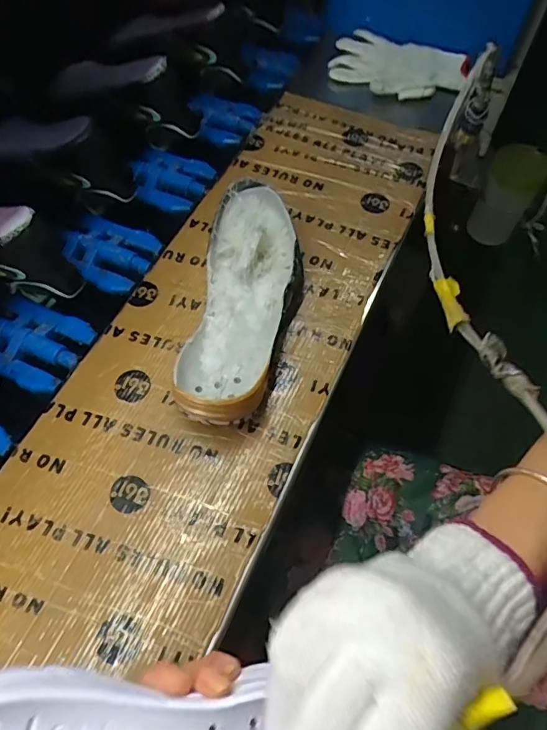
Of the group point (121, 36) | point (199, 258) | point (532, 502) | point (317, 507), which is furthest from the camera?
point (121, 36)

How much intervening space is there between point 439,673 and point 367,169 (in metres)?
0.573

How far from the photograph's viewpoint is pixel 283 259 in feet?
1.668

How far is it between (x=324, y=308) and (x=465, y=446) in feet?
0.963

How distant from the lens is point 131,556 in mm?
395

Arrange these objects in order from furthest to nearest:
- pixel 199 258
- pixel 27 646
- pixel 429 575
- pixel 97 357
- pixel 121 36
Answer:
pixel 121 36
pixel 199 258
pixel 97 357
pixel 27 646
pixel 429 575

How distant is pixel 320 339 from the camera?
495mm

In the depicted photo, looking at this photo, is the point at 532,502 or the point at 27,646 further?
the point at 27,646

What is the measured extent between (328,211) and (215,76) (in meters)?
0.322

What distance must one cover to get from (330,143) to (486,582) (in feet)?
1.846

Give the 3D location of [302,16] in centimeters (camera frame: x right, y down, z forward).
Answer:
(4.8, -58.0, 81.9)

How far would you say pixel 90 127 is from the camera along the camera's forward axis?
54.1 centimetres

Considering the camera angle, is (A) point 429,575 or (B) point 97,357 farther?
(B) point 97,357

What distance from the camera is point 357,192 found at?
0.601 meters

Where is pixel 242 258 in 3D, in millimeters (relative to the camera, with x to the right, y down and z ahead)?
(-30, -104, 485)

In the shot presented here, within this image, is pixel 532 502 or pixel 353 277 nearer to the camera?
pixel 532 502

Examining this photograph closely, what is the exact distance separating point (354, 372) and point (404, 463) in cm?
13.3

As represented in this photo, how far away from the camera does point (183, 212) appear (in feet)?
2.045

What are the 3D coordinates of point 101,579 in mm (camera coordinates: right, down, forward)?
(-136, 169, 389)

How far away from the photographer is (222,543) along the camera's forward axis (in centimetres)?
40.2

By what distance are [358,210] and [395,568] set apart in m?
0.450

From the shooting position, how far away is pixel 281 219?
1.679 ft

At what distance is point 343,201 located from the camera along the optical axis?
0.589 metres
